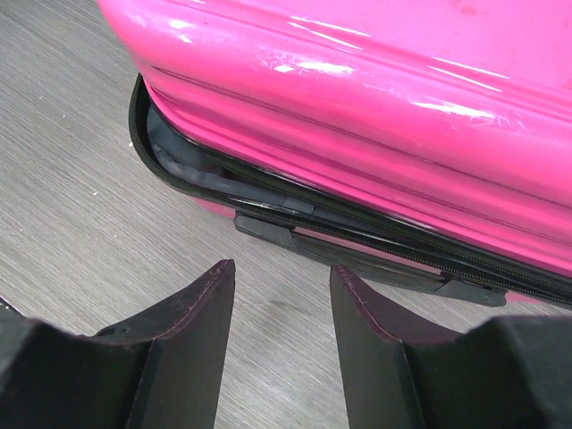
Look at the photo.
1. does the gripper need to shift right to line up with the black zip @ (357,234)
Reply YES or NO.
YES
